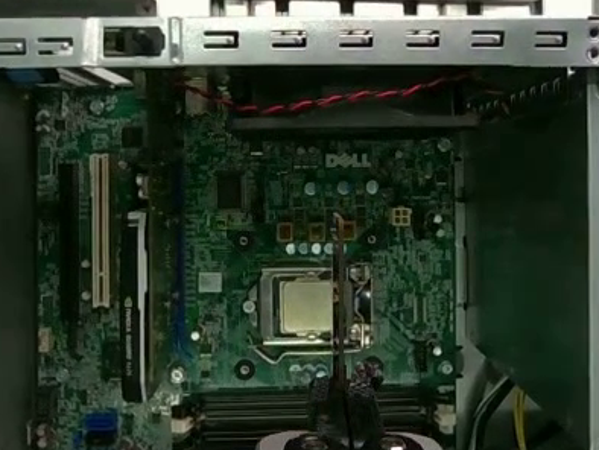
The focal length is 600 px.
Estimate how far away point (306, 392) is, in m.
0.350
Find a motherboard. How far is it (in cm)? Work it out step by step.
Pixel: (186, 230)
Edge pixels: (38, 292), (453, 297)
Apparent size = sqrt((453 - 38)**2 + (297 - 292)**2) = 415 px
Real size ~ 24.1 cm
Distance = focal length * real size / apparent size = 600 * 24.1 / 415 = 34.8 cm
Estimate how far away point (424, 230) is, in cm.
35.5
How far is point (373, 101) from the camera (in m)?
0.209
